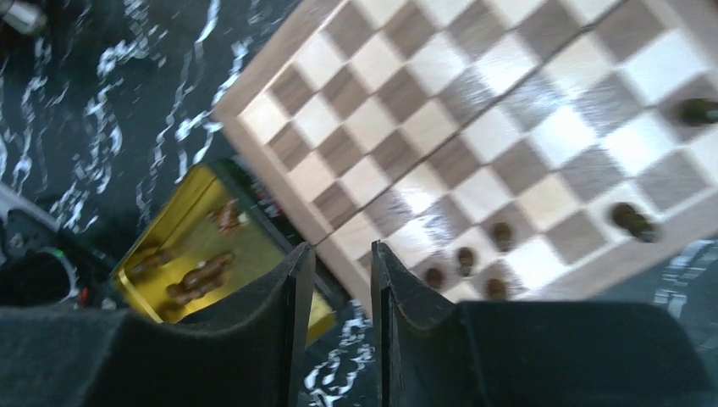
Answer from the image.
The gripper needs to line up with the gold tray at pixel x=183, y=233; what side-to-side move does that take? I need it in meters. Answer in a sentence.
The left-right offset of the gold tray with respect to the end effector is 0.168 m left.
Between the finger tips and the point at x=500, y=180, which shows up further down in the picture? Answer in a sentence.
The finger tips are further down in the picture.
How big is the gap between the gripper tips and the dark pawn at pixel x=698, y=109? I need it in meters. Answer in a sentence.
The dark pawn at pixel x=698, y=109 is located 0.218 m from the end effector's fingertips.
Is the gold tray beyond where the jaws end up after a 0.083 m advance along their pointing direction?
yes
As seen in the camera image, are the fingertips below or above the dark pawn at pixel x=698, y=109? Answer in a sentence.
The fingertips appear below the dark pawn at pixel x=698, y=109 in the camera image.
